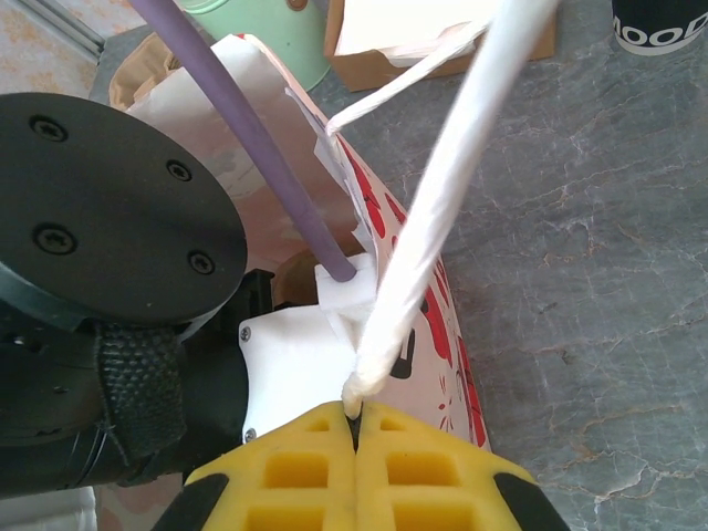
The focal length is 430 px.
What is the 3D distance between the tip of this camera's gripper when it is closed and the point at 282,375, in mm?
74

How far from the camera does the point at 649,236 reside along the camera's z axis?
0.306 metres

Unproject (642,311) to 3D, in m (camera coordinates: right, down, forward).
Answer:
(0.195, 0.034, 0.295)

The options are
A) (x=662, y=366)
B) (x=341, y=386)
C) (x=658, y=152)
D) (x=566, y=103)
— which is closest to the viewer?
(x=341, y=386)

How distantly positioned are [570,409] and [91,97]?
836mm

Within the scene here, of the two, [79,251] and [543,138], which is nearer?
[79,251]

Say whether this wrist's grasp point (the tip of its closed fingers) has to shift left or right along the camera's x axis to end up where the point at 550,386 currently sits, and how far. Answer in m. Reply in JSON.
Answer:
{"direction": "right", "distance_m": 0.137}

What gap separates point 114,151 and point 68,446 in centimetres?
8.8

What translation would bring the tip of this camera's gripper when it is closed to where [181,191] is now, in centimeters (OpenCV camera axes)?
(-4.2, -5.2, 0.8)

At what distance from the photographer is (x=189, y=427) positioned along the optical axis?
0.497 ft

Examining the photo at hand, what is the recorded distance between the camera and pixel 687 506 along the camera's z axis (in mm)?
258

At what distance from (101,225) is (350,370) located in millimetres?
92

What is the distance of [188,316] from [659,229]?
1.089 feet

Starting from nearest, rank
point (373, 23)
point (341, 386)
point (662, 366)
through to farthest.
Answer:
1. point (341, 386)
2. point (662, 366)
3. point (373, 23)

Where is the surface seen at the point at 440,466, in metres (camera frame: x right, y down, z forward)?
(0.013, 0.033, 0.070)

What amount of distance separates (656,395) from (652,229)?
0.376 feet

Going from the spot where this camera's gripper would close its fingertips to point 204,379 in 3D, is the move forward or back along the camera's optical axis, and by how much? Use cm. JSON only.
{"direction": "forward", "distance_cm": 6.4}

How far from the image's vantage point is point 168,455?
0.484ft

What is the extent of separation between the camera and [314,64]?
1.558 ft

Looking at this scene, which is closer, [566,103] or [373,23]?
[566,103]

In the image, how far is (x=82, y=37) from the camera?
2.555 ft

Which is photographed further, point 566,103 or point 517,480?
point 566,103

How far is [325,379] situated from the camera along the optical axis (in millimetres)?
151

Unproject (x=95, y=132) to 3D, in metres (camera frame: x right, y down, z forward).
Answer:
(-0.055, -0.027, 0.090)

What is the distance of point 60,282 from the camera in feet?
0.228

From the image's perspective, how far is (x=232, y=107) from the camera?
96 millimetres
